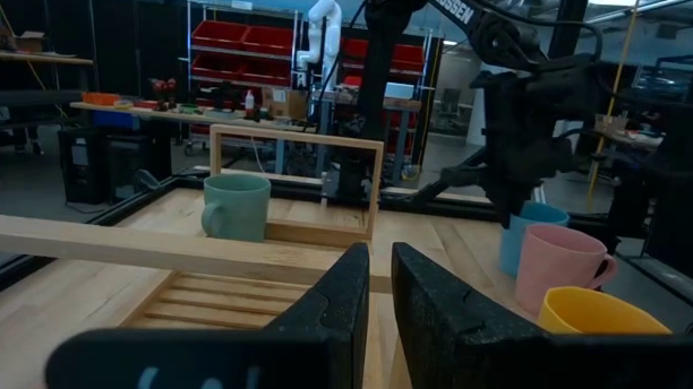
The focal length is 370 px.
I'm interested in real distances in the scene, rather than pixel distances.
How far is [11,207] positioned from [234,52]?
2213 millimetres

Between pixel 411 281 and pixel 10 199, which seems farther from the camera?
pixel 10 199

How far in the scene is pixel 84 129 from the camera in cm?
286.1

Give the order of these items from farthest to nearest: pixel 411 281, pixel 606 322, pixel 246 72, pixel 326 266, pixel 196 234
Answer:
pixel 246 72
pixel 196 234
pixel 606 322
pixel 326 266
pixel 411 281

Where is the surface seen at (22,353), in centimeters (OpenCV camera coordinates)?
(-27.8, 13.6, 31.4)

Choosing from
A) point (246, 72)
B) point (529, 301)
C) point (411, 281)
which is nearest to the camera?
point (411, 281)

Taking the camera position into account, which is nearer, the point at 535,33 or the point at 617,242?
the point at 535,33

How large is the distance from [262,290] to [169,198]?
368mm

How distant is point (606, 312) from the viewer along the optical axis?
31.2cm

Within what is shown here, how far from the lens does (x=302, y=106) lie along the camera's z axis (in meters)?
3.06

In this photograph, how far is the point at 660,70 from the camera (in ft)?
13.46

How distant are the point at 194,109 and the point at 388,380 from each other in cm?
326.1

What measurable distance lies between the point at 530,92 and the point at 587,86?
5.9 centimetres

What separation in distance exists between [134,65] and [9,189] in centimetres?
160.7

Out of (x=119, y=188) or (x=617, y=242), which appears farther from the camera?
(x=119, y=188)

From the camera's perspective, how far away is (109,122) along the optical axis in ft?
10.05

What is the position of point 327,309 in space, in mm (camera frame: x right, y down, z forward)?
(-3, 21, 66)

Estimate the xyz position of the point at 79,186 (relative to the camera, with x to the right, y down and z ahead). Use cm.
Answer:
(-212.4, -6.7, 292.9)

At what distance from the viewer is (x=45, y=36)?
3.70m

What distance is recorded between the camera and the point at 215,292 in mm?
423

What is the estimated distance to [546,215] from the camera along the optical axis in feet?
1.79

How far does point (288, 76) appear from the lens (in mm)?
3747

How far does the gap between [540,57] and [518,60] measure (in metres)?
0.04
